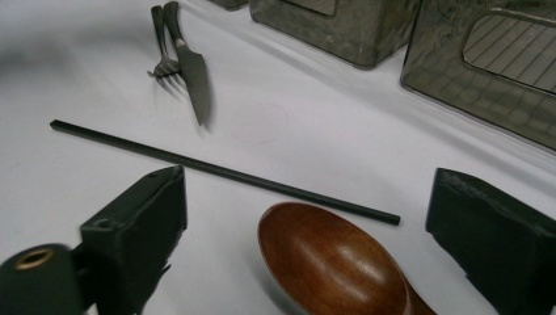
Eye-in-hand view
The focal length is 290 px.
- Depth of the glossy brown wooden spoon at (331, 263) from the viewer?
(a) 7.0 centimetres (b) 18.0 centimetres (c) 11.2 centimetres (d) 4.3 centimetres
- (c)
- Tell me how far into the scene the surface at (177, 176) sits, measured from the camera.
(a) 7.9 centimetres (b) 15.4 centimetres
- (a)
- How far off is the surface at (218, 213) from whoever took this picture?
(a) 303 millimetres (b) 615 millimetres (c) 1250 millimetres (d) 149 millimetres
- (d)
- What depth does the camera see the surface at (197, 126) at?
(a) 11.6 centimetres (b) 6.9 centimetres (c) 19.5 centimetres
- (c)
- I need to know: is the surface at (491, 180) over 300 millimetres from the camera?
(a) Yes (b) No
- (b)
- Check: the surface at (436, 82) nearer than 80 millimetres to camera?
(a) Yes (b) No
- (b)
